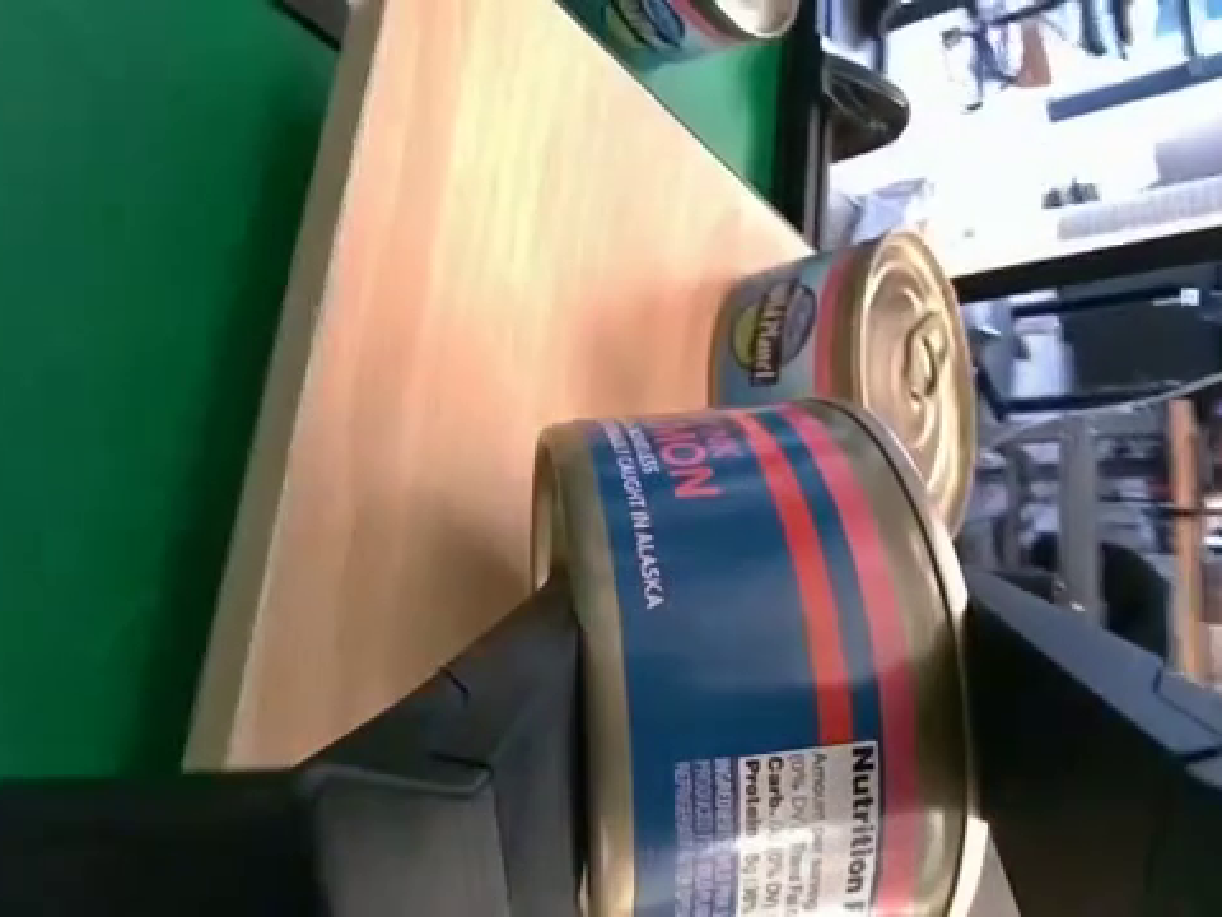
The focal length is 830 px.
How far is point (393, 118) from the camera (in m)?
0.134
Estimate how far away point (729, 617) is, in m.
0.085
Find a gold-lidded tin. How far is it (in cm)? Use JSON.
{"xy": [838, 327], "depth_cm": 19.7}
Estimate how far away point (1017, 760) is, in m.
0.082
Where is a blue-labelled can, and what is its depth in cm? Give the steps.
Location: (737, 526)
Endpoints: (587, 683), (957, 649)
Span in the image = √((957 - 587)² + (683 - 649)²) = 372 px
Actual span ≈ 3.9 cm
Depth = focal length × actual span / span in the image = 830 × 3.9 / 372 = 8.7 cm
